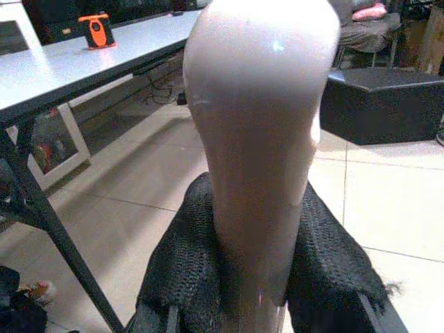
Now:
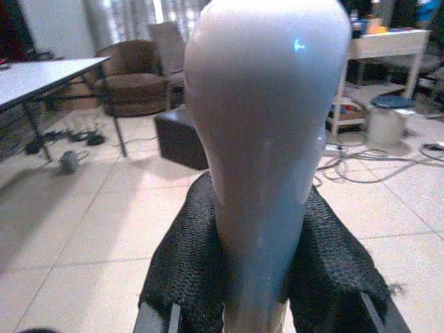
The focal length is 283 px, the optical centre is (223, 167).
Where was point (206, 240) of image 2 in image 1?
on the gripper
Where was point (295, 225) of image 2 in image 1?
on the gripper
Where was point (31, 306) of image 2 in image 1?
hidden
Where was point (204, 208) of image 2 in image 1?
on the gripper
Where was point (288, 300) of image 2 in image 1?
on the gripper
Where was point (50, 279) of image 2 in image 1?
hidden
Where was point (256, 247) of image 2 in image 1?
moved
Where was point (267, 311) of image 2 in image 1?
on the gripper
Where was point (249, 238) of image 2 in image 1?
moved
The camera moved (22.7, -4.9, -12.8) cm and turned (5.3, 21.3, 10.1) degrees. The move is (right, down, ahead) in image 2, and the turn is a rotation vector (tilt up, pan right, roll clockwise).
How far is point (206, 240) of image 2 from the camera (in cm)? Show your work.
Match in image 1: it moves with the camera, so can't triangulate
Depth ≈ 6.0 cm
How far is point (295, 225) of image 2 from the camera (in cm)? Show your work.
Match in image 1: it moves with the camera, so can't triangulate
Depth ≈ 5.7 cm
